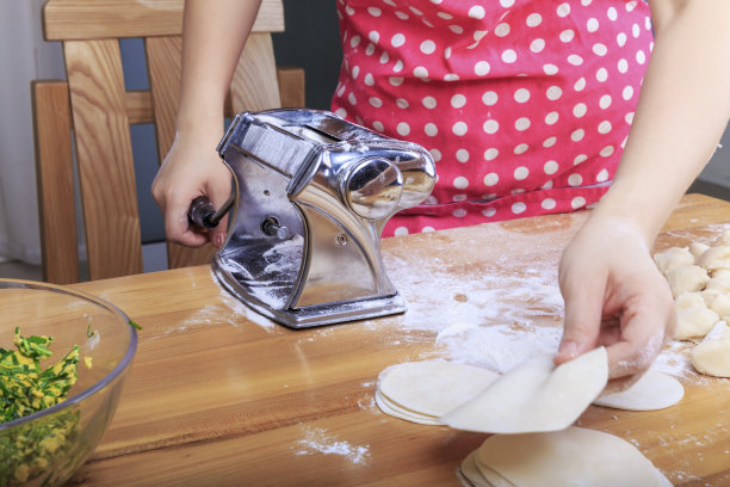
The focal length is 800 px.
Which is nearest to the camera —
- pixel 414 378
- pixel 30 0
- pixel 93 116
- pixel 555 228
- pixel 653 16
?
pixel 414 378

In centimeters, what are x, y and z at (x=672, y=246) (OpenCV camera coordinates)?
(46, 0, 121)

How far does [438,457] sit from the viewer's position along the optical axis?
0.70 meters

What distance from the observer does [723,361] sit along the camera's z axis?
83 centimetres

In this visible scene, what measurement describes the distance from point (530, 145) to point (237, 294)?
2.02ft

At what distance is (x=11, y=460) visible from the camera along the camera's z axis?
541mm

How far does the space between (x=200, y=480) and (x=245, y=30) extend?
921mm

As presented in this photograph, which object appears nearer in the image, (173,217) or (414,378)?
(414,378)

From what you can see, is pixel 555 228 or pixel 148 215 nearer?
pixel 555 228

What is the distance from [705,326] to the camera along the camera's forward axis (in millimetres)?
916

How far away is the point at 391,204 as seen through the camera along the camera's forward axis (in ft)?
2.94

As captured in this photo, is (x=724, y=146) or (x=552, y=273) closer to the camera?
(x=552, y=273)

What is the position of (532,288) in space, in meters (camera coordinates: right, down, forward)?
(0.22, 0.06, 1.05)

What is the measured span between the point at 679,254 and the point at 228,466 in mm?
724

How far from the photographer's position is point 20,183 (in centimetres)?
333

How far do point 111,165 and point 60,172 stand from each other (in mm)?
97

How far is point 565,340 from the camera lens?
706 millimetres

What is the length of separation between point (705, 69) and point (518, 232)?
1.35 feet

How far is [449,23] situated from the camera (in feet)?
4.25

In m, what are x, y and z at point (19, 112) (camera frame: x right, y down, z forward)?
(-1.42, -0.54, 3.28)

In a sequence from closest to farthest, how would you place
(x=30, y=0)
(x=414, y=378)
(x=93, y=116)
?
1. (x=414, y=378)
2. (x=93, y=116)
3. (x=30, y=0)

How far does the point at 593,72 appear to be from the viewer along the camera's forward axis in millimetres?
1348

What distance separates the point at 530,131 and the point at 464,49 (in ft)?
0.60
